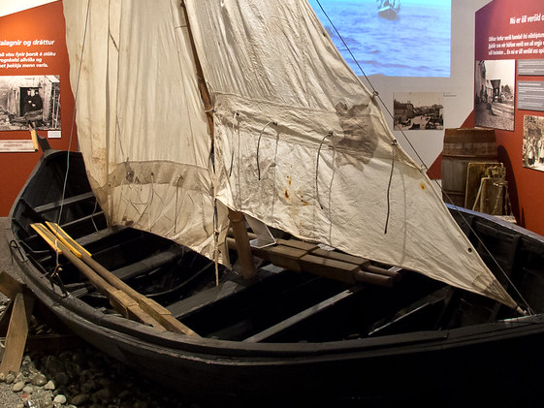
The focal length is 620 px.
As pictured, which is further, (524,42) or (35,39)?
(35,39)

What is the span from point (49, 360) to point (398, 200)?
7.75 feet

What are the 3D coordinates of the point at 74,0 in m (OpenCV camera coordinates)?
(-1.35, -1.39, 4.08)

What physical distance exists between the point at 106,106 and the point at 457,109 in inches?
163

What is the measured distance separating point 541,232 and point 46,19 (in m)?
5.27

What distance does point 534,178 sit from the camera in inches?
204

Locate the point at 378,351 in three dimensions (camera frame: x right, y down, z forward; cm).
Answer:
(35, 48, 215)

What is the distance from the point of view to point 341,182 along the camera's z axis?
280 cm

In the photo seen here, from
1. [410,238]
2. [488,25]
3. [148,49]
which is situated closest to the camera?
[410,238]

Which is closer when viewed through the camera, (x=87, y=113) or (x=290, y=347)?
(x=290, y=347)

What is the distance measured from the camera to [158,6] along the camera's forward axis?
3684 millimetres

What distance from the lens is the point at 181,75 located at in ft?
11.8

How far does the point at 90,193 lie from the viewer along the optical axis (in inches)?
207

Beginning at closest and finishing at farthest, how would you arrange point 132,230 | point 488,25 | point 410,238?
point 410,238
point 132,230
point 488,25

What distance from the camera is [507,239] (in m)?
3.30

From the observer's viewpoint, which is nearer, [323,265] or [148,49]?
[323,265]

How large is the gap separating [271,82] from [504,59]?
324 centimetres

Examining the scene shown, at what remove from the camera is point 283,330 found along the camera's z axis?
9.24 ft

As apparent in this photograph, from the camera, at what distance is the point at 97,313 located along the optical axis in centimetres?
283

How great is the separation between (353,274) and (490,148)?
3.05m

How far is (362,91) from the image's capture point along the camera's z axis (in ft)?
8.66

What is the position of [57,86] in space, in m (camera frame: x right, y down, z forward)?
(-2.33, -1.27, 6.57)

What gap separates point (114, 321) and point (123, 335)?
9 cm
